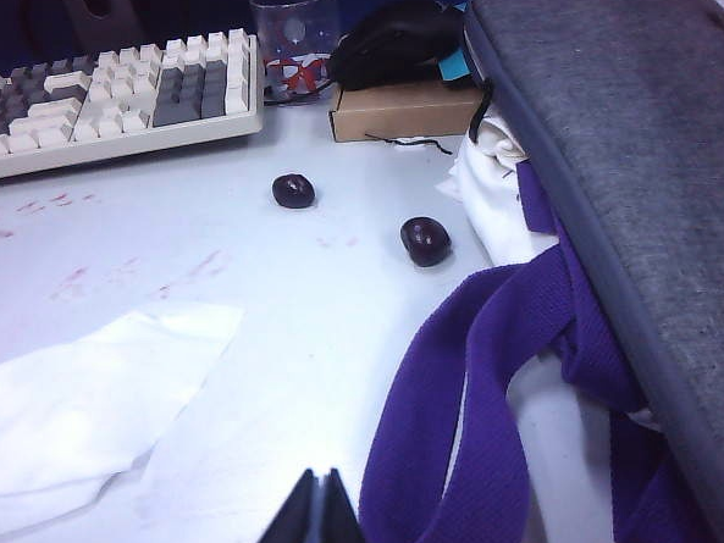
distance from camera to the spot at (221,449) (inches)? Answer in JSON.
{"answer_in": 9.7}
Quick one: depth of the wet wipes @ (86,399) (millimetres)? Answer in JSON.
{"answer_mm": 279}
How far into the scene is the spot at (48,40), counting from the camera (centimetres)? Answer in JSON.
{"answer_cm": 60.0}
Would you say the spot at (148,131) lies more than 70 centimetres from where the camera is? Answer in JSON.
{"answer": false}
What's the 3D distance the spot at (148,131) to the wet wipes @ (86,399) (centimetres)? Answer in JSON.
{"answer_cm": 24.1}
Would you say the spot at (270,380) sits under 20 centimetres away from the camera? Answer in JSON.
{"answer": false}
